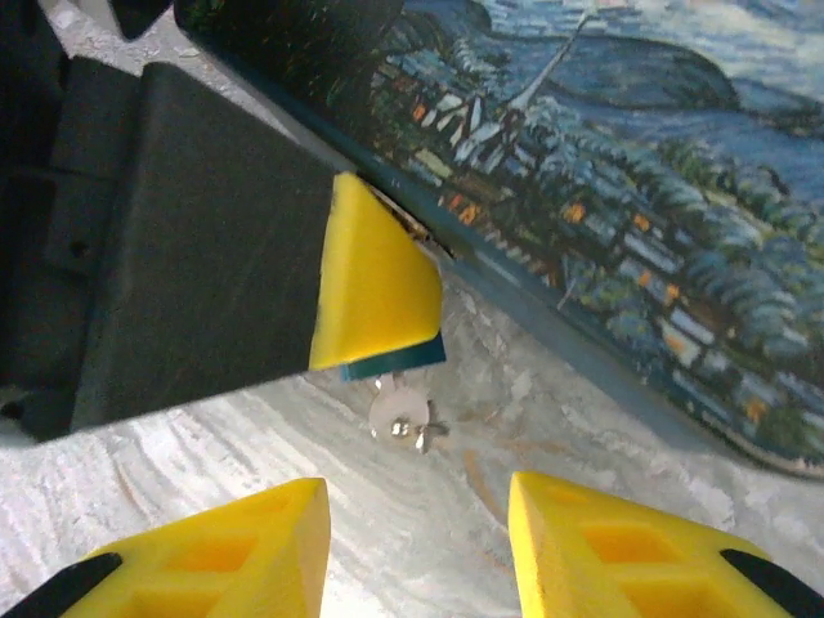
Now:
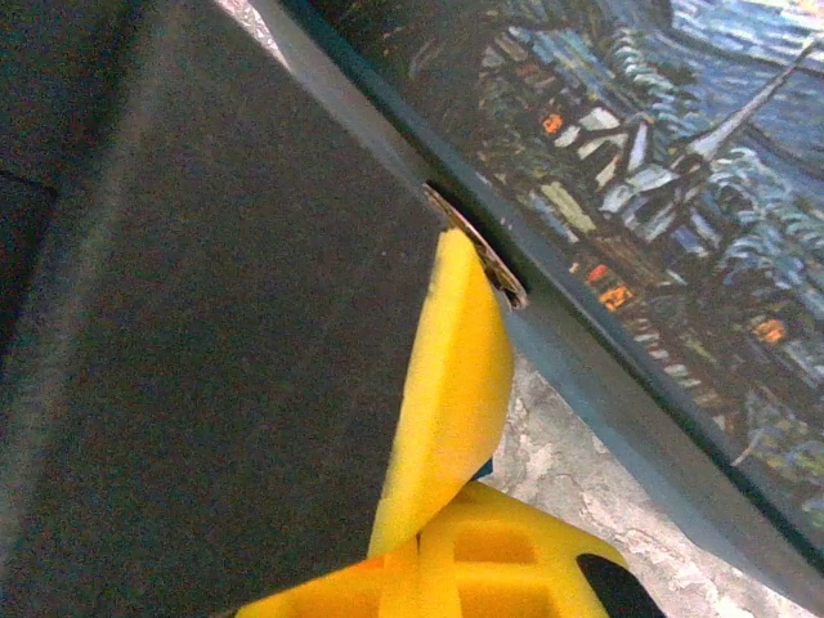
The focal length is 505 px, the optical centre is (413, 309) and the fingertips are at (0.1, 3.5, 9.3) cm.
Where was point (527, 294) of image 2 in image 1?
[433, 235]
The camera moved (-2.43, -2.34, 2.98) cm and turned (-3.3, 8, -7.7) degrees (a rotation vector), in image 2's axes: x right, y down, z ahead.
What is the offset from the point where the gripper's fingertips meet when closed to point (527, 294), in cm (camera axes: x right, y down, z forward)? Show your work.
Same point in image 1: (433, 235)
Lens distortion: small
Without the rotation = (433, 235) rotated by (3.3, -8, 7.7) degrees = (374, 203)
Shift in x = 374 − 527 = -153 px
Pixels from centre = 374 − 413 = -39 px
Depth = (focal length × move right − pixels from centre × move ahead) / shift = (505 × (-2.43) − (-39) × 2.98) / (-153) = (-1227.15 − (-116.22)) / (-153) = -1110.93 / (-153) = 7.3 cm
Right of the camera = (x − centre x) × depth / focal length = (527 − 413) × 7.3 / 505 = 1.6 cm
Down from the camera = (y − centre y) × depth / focal length = (294 − 309) × 7.3 / 505 = -0.2 cm
From the fingertips = (right, down, depth) − fingertips = (1.6, -0.2, 7.3) − (0.1, 3.5, 9.3) = (1.5, -3.7, -2.0) cm
Would the fingertips close on that exact spot? no
